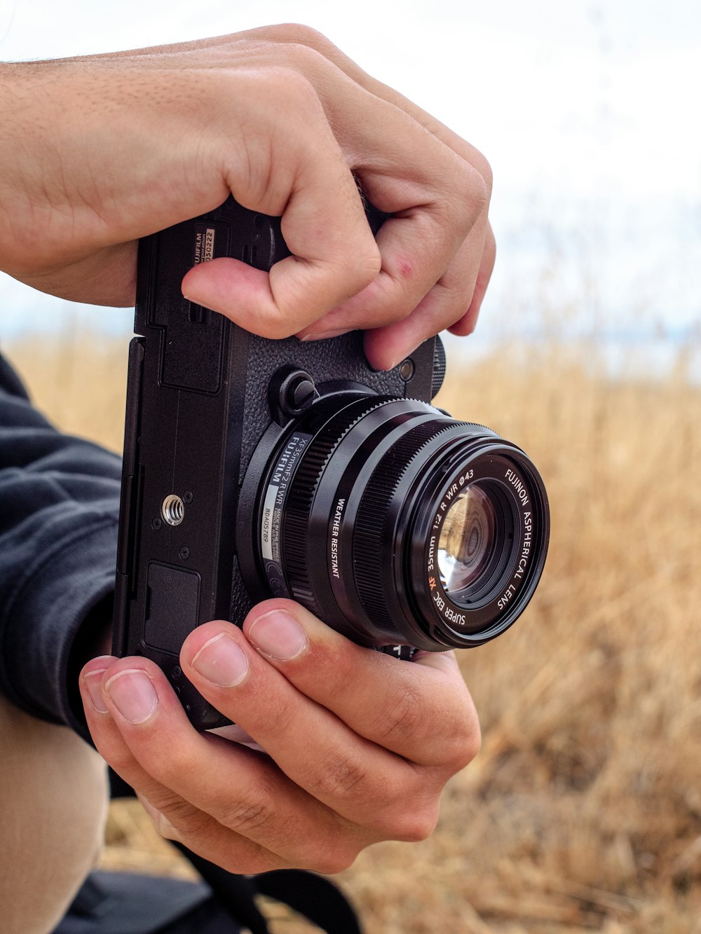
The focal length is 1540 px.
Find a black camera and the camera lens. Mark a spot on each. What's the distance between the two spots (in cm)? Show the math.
Black camera: pixel (305, 478), depth ≈ 33.5 cm
Camera lens: pixel (399, 522), depth ≈ 32.0 cm
Gap in the image plane ≈ 2.2 cm
Depth gap = 33.5 − 32.0 = 1.5 cm
Total distance = √(gap in the image plane² + depth gap²) = √(2.2² + 1.5²) = 2.7 cm
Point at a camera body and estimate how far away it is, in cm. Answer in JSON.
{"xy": [212, 437], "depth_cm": 33.1}
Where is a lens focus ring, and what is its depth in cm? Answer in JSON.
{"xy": [380, 518], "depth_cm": 32.3}
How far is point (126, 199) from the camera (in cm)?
30.3
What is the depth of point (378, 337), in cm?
34.9
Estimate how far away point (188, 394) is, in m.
0.333
